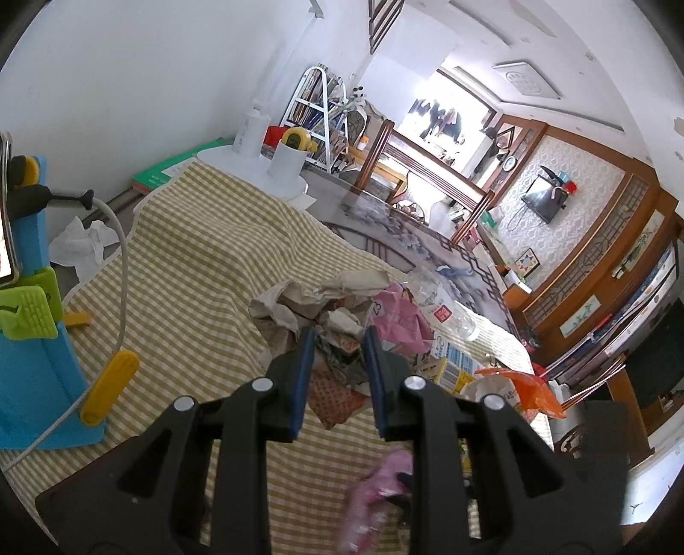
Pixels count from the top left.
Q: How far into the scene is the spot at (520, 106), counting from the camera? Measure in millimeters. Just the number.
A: 3076
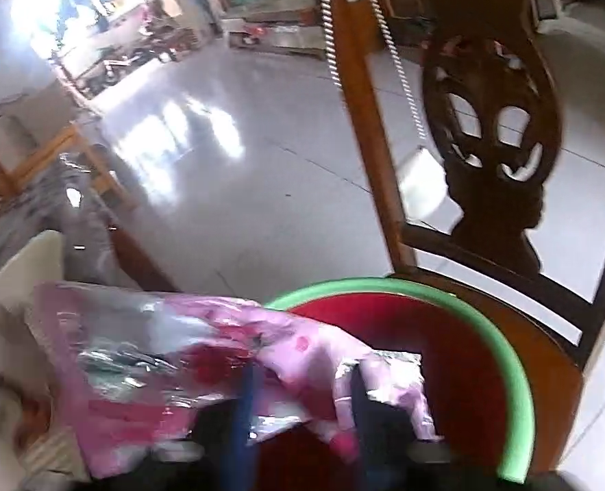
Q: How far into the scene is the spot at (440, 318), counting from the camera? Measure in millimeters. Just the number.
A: 303
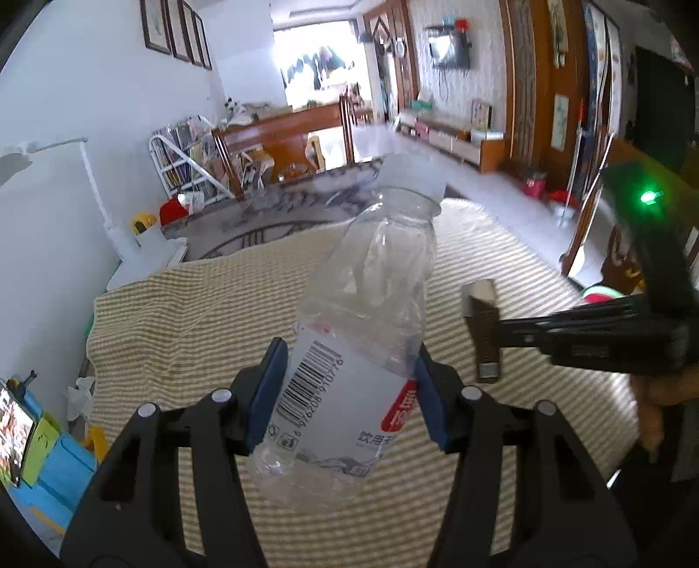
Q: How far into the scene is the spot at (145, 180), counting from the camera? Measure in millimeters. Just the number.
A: 806
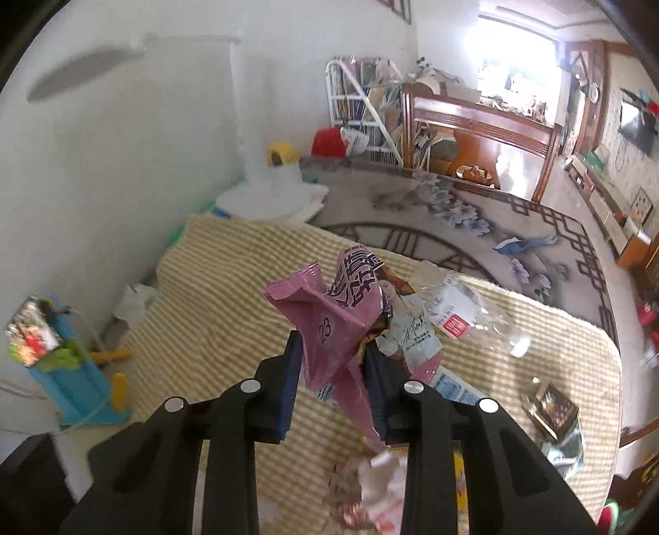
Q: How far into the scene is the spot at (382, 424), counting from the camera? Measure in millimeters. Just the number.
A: 70
